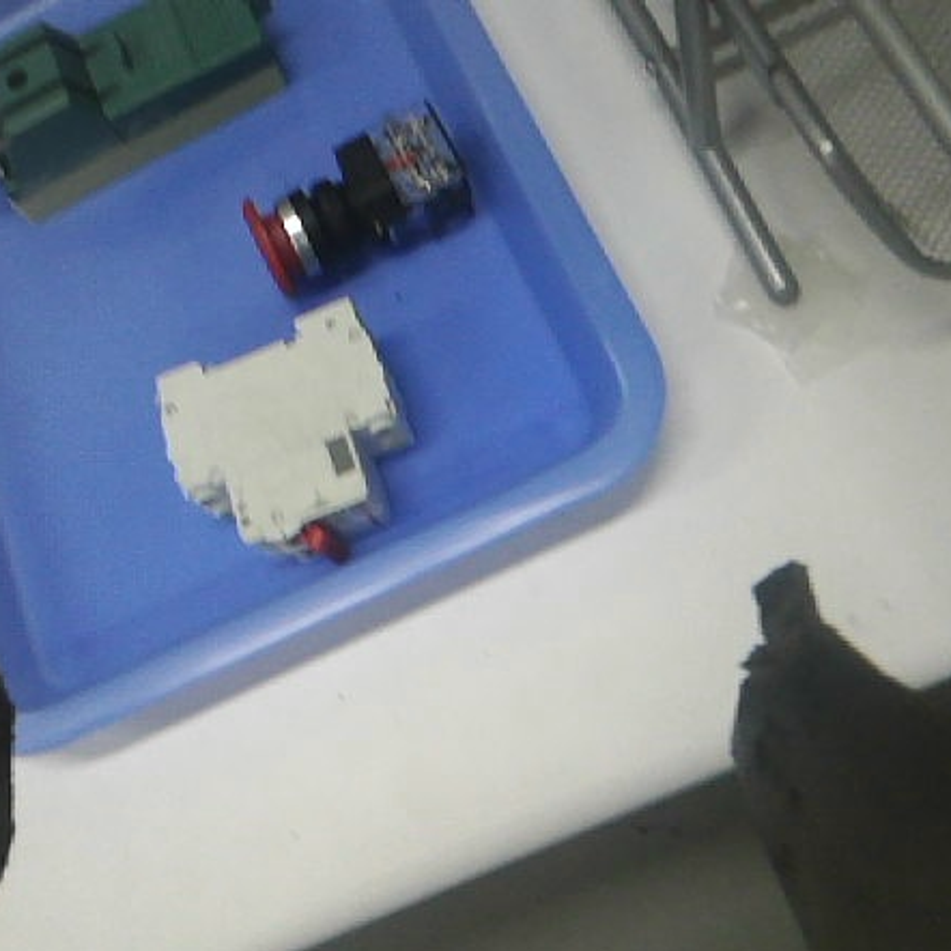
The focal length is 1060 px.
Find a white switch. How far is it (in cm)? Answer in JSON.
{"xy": [276, 431], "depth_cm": 33.3}
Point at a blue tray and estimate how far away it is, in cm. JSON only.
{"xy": [588, 323], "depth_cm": 33.3}
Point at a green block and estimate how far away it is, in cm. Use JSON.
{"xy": [125, 91], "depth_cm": 38.3}
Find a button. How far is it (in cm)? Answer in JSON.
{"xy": [356, 192], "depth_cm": 36.0}
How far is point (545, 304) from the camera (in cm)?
35.7
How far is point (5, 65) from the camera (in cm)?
38.7
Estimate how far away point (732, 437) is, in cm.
33.8
